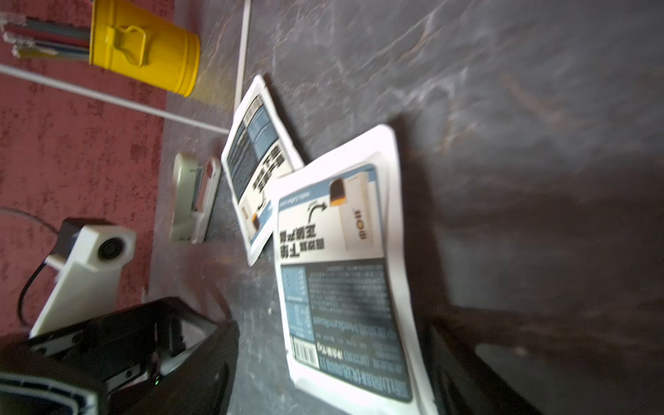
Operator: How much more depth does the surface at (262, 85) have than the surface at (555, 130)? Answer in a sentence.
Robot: The difference in camera distance, the surface at (262, 85) minus the surface at (555, 130), is 4.8 in.
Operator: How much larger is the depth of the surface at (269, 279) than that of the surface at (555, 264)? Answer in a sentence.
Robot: The extra depth of the surface at (269, 279) over the surface at (555, 264) is 4.5 in.
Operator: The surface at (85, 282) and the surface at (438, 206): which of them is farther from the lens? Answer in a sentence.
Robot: Checking the surface at (85, 282) against the surface at (438, 206), the farther from the camera turns out to be the surface at (85, 282).
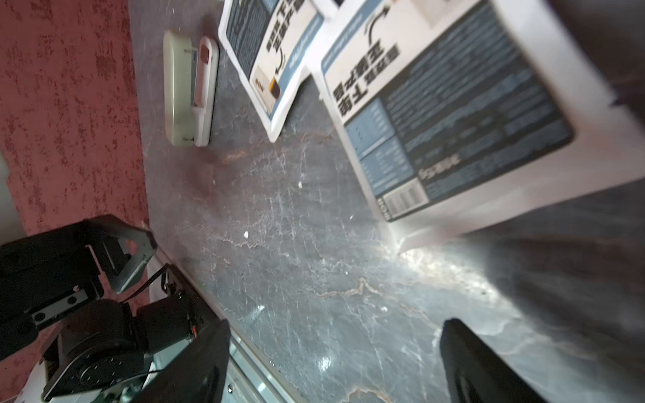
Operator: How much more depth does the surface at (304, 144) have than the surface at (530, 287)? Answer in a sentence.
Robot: The difference in camera distance, the surface at (304, 144) minus the surface at (530, 287), is 3.2 in.
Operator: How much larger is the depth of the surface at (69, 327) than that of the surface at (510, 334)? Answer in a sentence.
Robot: The extra depth of the surface at (69, 327) over the surface at (510, 334) is 8.1 in.
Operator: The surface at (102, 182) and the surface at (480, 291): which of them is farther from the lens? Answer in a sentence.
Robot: Checking the surface at (102, 182) against the surface at (480, 291), the farther from the camera turns out to be the surface at (102, 182).
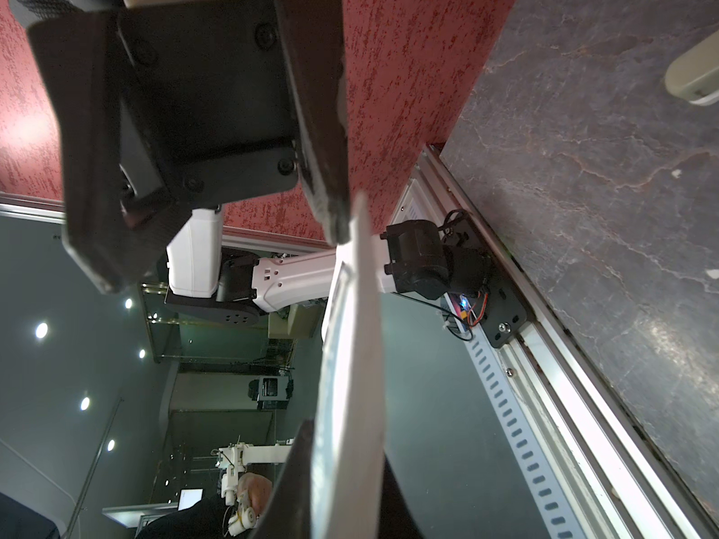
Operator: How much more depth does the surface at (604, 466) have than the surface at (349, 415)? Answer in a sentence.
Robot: The difference in camera distance, the surface at (604, 466) minus the surface at (349, 415), is 9.2 in.
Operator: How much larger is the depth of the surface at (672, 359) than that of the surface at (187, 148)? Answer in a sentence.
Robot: The extra depth of the surface at (672, 359) over the surface at (187, 148) is 5.7 in.
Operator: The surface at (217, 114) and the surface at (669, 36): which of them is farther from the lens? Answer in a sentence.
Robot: Checking the surface at (217, 114) against the surface at (669, 36), the farther from the camera turns out to be the surface at (669, 36).
